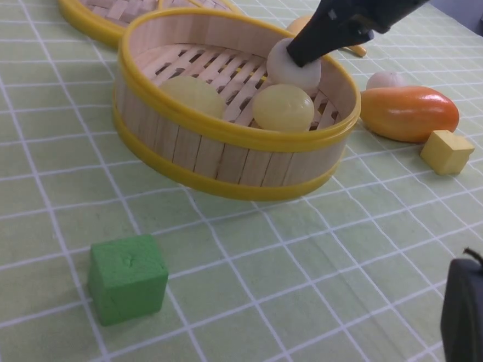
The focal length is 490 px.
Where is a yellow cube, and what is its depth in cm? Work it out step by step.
Position in the image: (448, 149)
Edges: (426, 141), (465, 164)
Size in pixels = sqrt((465 - 426)**2 + (164 - 141)**2) = 45 px
Real size ~ 4.9 cm
Depth = focal length * real size / size in pixels = 490 * 4.9 / 45 = 53.4 cm
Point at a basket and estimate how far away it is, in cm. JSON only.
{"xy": [239, 161], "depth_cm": 38.1}
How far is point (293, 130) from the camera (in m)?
0.428
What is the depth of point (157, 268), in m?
0.283
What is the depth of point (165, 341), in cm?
28.7
